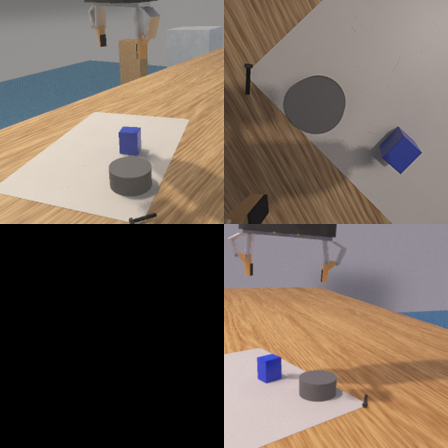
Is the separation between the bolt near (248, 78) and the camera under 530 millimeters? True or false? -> true
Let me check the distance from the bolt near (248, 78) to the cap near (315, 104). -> 83 millimeters
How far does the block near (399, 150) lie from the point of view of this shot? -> 267 millimeters
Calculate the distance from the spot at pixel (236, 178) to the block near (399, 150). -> 200 millimeters
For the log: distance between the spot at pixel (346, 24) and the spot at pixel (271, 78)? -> 103 millimeters
